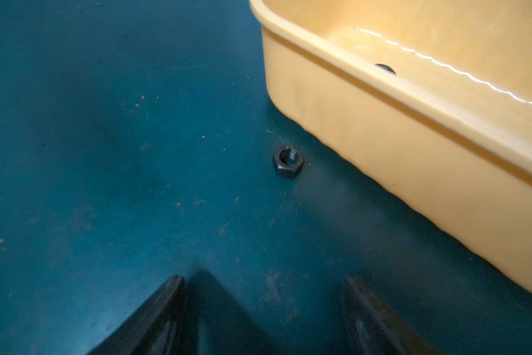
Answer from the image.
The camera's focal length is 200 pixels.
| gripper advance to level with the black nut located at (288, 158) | 3 inches |
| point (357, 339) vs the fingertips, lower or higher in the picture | lower |
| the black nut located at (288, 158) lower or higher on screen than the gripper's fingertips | higher |
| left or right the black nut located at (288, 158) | right |
